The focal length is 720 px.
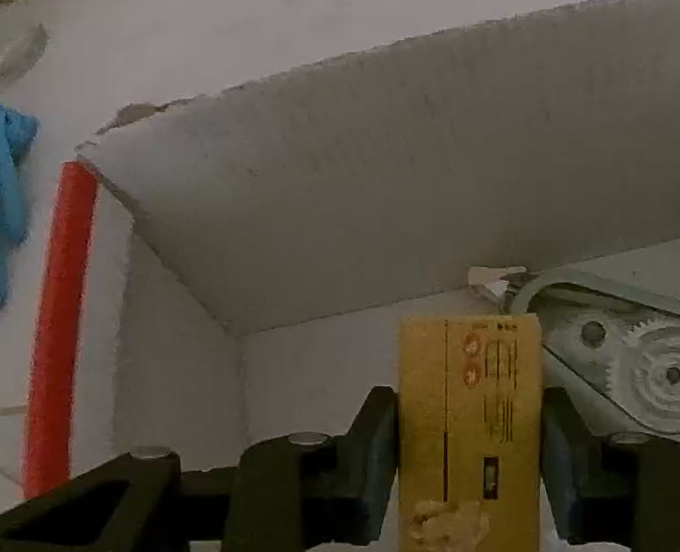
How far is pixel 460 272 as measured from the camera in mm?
234

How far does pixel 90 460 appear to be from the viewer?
149 mm

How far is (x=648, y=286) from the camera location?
0.728ft

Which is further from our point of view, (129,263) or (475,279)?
(475,279)

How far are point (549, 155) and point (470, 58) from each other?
4.2 centimetres

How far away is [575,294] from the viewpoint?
216 millimetres

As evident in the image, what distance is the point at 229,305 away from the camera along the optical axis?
0.241 metres

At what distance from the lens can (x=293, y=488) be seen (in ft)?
0.298

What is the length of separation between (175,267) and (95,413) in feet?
0.234

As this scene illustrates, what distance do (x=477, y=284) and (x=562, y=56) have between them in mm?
88

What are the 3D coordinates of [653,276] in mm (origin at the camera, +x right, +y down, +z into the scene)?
(104, 1, 223)

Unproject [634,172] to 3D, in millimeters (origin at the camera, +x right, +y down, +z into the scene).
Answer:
(86, -30, 196)

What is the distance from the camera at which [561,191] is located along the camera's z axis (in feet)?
0.663

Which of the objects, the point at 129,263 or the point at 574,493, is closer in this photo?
the point at 574,493

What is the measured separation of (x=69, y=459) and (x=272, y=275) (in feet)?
0.332

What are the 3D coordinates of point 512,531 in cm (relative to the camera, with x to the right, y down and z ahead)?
(3.1, 4.9, 12.7)

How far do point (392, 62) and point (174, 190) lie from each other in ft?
0.229

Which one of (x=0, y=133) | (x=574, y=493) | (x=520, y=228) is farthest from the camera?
(x=0, y=133)

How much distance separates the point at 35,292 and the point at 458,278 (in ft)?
0.635

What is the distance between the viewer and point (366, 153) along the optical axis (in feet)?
0.616

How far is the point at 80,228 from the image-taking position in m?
0.172

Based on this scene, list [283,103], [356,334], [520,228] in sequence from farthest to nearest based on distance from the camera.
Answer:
1. [356,334]
2. [520,228]
3. [283,103]
